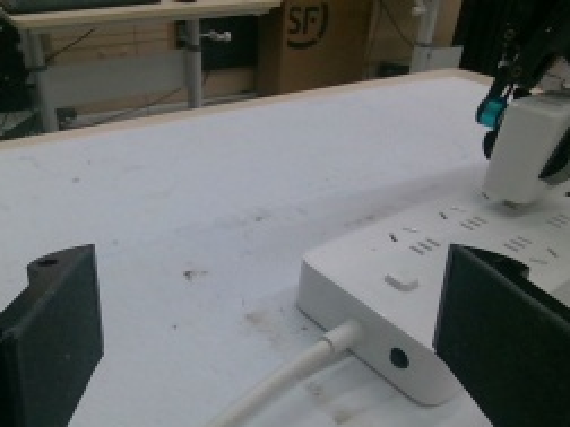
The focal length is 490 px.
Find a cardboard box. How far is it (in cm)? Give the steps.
Position in the image: (315, 32)
Endpoints: (261, 47), (365, 47)
Size in the image = 365 - 261 = 104 px
True size ≈ 60.0 cm
Distance from the camera = focal length * true size / size in the image = 490 * 60.0 / 104 = 282.7 cm
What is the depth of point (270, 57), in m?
2.683
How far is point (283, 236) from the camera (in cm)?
31.4
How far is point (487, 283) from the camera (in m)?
0.092
